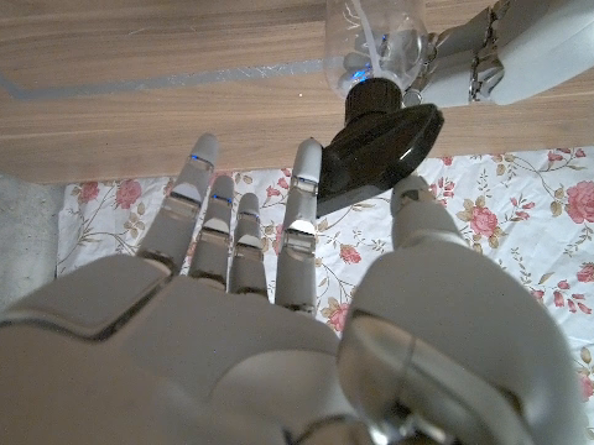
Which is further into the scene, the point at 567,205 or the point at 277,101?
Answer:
Between the point at 567,205 and the point at 277,101, the object deeper in the scene is the point at 567,205.
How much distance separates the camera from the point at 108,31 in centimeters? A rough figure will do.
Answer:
The distance from the camera to the point at 108,31 is 27 cm.
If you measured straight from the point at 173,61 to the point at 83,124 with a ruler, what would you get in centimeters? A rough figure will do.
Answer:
Measured in 3D, the distance from the point at 173,61 to the point at 83,124 is 20 cm.
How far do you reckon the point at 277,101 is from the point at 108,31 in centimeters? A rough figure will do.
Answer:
As the crow flies, the point at 277,101 to the point at 108,31 is 20 cm.
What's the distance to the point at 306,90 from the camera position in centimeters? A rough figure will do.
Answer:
The camera sees the point at 306,90 at a depth of 38 cm.
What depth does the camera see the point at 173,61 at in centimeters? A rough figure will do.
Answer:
The distance between the lens and the point at 173,61 is 31 cm.
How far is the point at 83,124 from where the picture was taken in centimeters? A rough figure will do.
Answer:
The image puts the point at 83,124 at a depth of 40 cm.
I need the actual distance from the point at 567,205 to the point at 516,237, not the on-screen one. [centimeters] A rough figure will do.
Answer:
The distance of the point at 567,205 from the point at 516,237 is about 12 cm.
